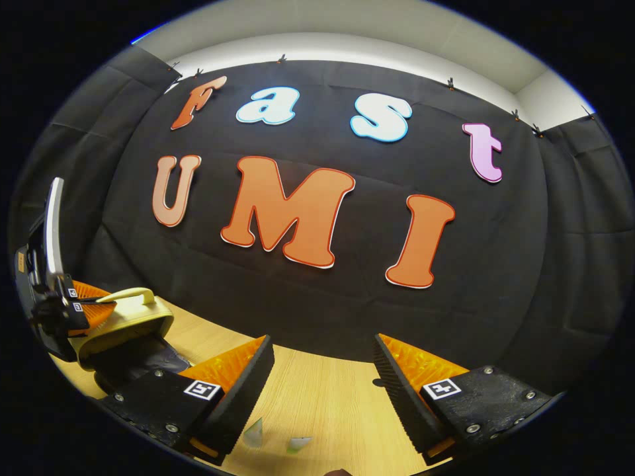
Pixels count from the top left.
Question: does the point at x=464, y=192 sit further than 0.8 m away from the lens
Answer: No

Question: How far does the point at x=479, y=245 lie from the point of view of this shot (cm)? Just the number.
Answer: 54.1

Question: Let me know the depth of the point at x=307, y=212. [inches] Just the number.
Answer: 23.0

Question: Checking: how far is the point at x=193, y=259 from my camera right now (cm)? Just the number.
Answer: 64.2

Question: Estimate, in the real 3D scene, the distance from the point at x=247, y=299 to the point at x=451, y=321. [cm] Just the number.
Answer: 68.3

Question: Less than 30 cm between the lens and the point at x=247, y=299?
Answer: No

